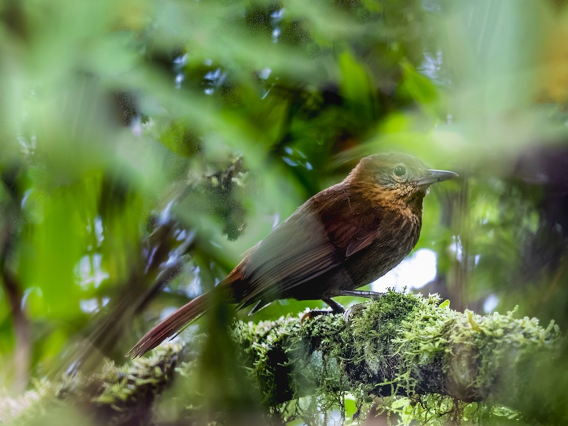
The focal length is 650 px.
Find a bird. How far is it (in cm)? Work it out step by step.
Location: (324, 245)
Opposite edges: (132, 356), (453, 173)
Size in the image = sqrt((453 - 132)^2 + (356 - 173)^2) = 369 px
Actual size ≈ 19.8 cm
Depth = focal length * actual size / size in the image = 650 * 19.8 / 369 = 34.9 cm
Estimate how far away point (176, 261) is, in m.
0.361
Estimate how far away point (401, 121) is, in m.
0.368
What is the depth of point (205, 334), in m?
0.343
